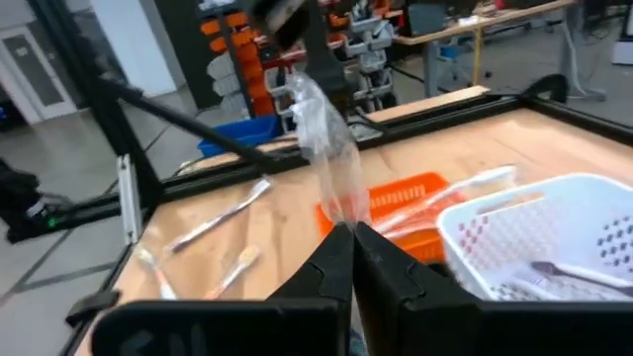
distance camera the spot at pixel (147, 274)
[centimetres]

42.3

Where along the depth axis is the spot at pixel (527, 270), counting from the camera in centimetres?

29.4

Depth reading at the spot at pixel (361, 44) in centimetres?

199.2

The spot at pixel (31, 128) or the spot at pixel (235, 254): which one is farther away from the camera?

spot at pixel (31, 128)

From the camera, how far is the spot at pixel (60, 312) in centimetres?

163.1

In the actual world, the spot at pixel (235, 254) is how far from the spot at pixel (147, 274) in centimetres?

12.2

9 centimetres: is the spot at pixel (473, 286) farther than that from the camera?

Yes

what is distance between the spot at pixel (31, 128) and the spot at pixel (527, 270)
[centimetres]

644.5

